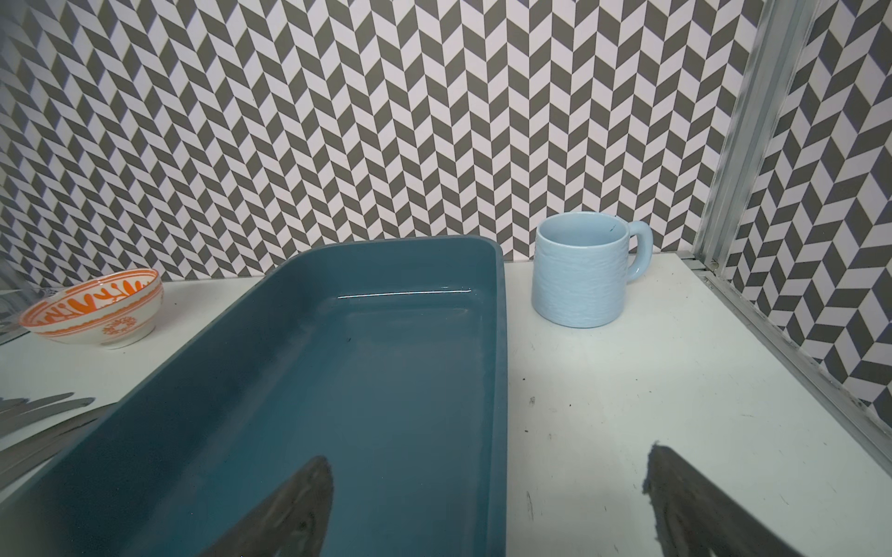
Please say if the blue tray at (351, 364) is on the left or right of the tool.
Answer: left
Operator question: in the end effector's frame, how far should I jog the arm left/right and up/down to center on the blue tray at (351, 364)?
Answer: 10.7 cm to the left / 11.1 cm down
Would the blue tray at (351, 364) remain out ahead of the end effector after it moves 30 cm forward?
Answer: no
